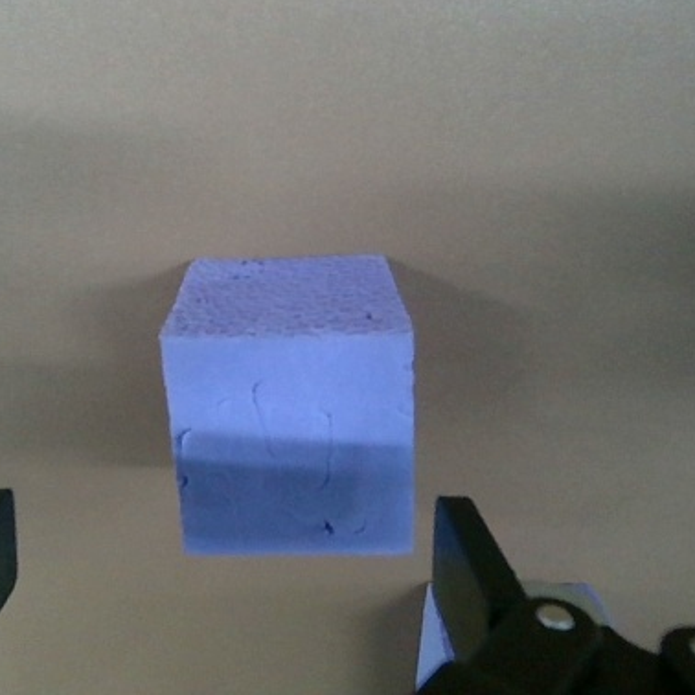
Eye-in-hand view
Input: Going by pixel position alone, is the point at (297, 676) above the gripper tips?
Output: no
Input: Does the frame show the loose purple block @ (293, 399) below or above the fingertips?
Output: above
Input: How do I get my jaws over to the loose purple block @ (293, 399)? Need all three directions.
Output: right: 0.02 metres / up: 0.03 metres / forward: 0.00 metres
